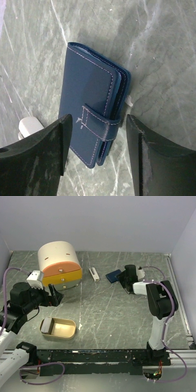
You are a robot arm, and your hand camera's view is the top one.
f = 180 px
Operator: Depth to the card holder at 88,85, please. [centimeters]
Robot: Somewhere near 15.3 cm.
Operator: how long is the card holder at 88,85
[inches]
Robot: I'd put the card holder at 88,85 at 4.3 in.
